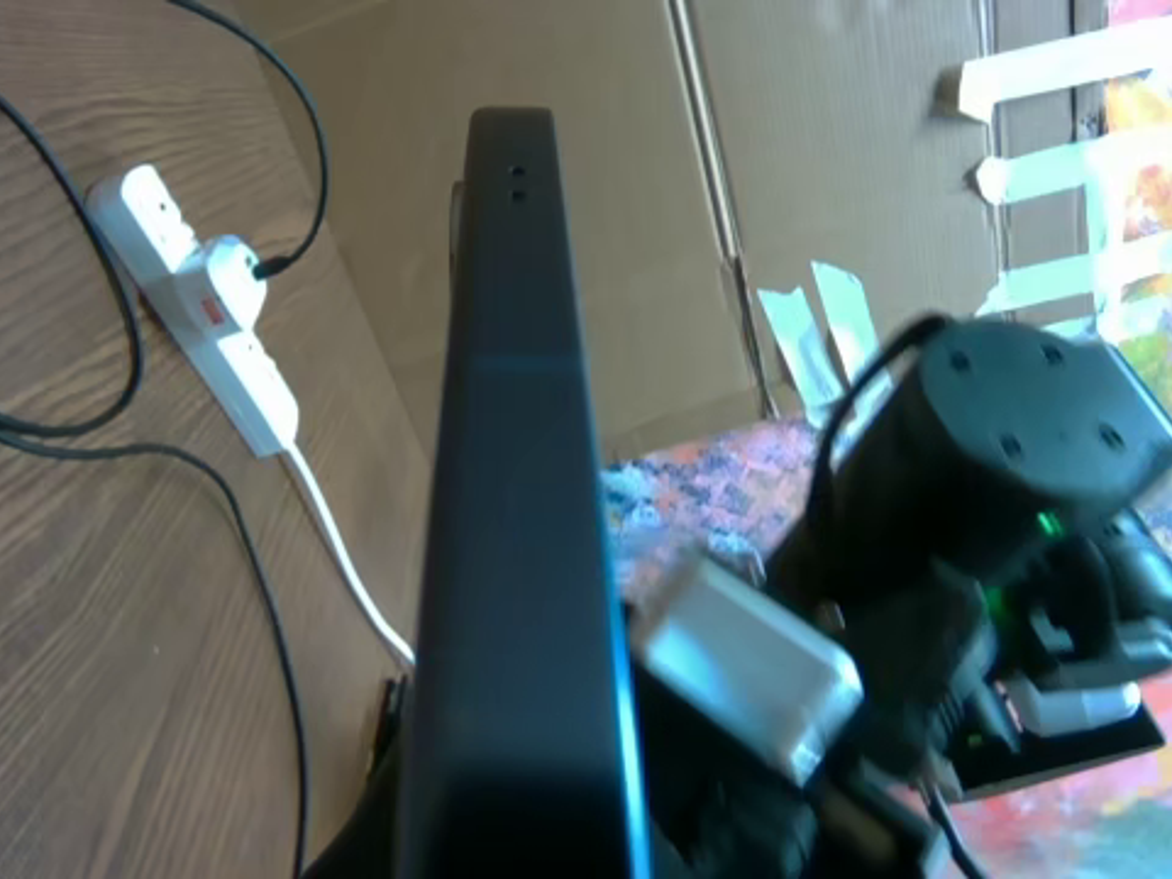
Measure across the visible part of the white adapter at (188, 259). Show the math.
Real size ≈ 19.8 cm
Edge pixels: (128, 172), (296, 415)
Size in the image = √((296 - 128)² + (415 - 172)²) = 295 px
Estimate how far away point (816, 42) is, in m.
0.843
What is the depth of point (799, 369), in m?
1.014
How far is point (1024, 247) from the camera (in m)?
0.949
